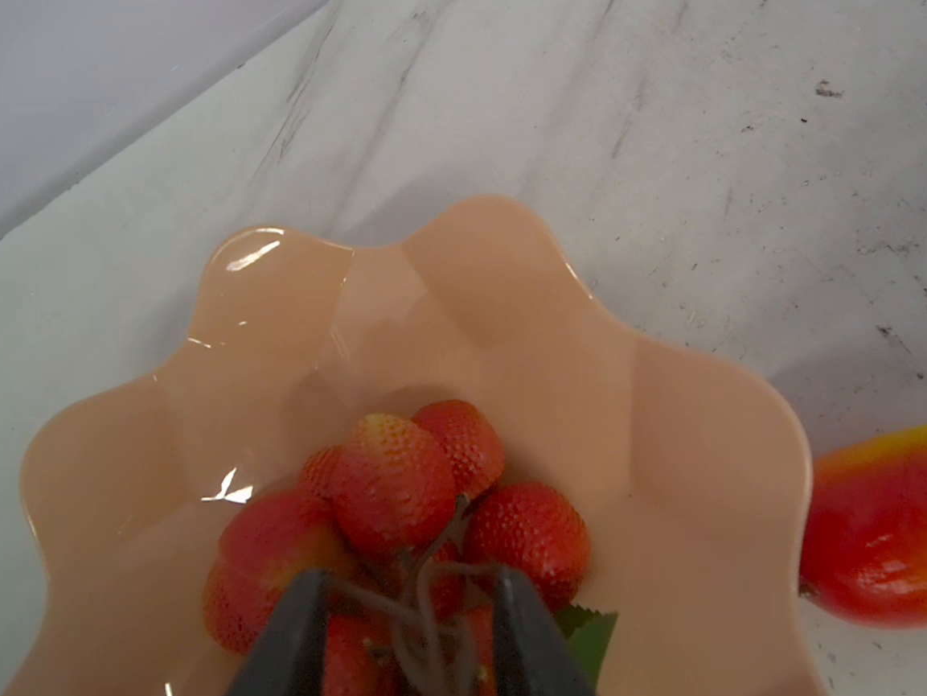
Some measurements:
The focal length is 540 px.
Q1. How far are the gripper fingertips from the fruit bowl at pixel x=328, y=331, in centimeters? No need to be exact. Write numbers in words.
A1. Thirteen centimetres.

